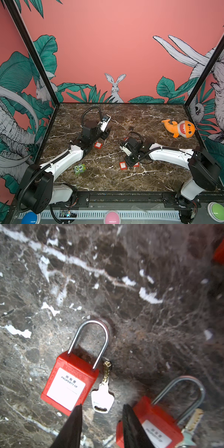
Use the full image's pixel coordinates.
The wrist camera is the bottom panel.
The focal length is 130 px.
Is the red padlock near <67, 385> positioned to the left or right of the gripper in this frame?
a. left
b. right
a

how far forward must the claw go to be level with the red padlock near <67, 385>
0.9 inches

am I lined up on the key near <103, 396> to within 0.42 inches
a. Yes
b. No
b

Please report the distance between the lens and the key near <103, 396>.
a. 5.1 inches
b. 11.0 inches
a

